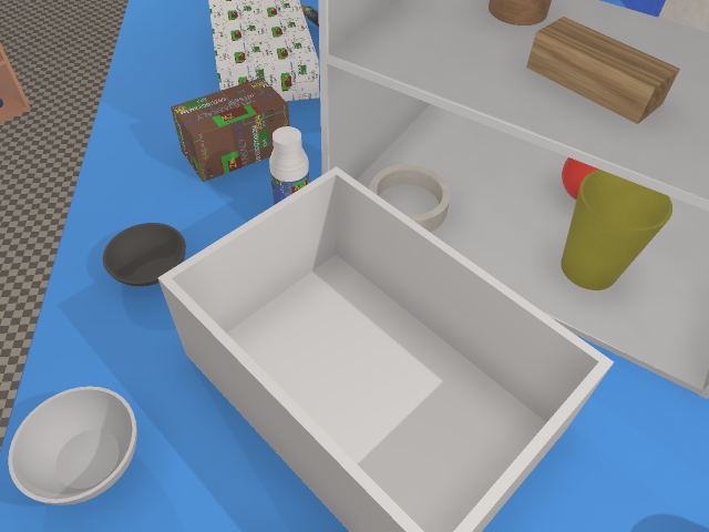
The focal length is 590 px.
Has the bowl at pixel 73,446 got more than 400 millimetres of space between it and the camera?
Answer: yes
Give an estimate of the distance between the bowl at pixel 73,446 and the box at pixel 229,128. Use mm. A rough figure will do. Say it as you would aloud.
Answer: three hundred seventy-nine millimetres
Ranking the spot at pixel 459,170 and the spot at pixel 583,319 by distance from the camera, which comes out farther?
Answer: the spot at pixel 459,170
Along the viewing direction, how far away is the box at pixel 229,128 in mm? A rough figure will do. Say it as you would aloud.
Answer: six hundred ninety-three millimetres
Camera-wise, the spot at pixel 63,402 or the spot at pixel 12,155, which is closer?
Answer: the spot at pixel 63,402
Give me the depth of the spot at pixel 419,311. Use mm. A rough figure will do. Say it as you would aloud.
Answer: five hundred ninety millimetres
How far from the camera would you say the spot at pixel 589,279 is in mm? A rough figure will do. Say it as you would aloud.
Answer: six hundred eleven millimetres
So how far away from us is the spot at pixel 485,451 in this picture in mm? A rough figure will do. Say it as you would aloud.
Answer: five hundred fourteen millimetres
